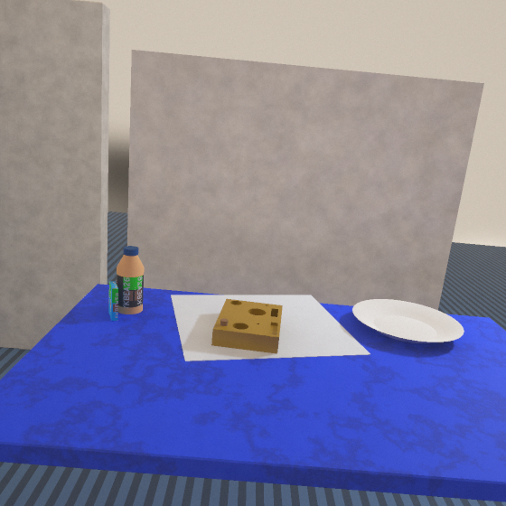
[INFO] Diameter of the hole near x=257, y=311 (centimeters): 3.6
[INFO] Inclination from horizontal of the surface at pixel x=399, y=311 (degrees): 22
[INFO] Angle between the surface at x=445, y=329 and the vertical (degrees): 66
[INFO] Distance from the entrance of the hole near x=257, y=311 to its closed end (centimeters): 1.3
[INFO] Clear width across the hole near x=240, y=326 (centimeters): 3.0
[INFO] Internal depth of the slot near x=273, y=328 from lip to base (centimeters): 0.6
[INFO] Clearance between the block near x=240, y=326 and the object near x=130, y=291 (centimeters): 16.9
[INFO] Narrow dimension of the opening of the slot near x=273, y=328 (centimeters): 1.3
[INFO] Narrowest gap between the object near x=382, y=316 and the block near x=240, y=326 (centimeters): 15.4
